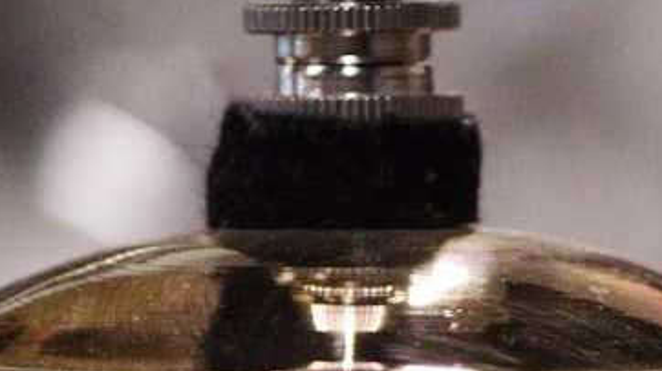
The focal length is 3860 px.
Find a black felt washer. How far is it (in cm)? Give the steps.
Position in the image: (342, 172)
Edges: (211, 172), (478, 172)
Size in pixels = 478 − 211 = 267 px
Real size ≈ 2.5 cm
Distance from the camera = focal length × real size / size in pixels = 3860 × 2.5 / 267 = 36.1 cm
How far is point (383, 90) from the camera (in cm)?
36.3
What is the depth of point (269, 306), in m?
0.339
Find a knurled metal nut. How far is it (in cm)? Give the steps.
Position in the image: (352, 17)
Edges: (245, 19), (459, 15)
Size in pixels = √((459 − 245)² + (19 − 15)²) = 214 px
Real size ≈ 2.0 cm
Distance from the camera = focal length × real size / size in pixels = 3860 × 2.0 / 214 = 36.1 cm
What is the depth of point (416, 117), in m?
0.360
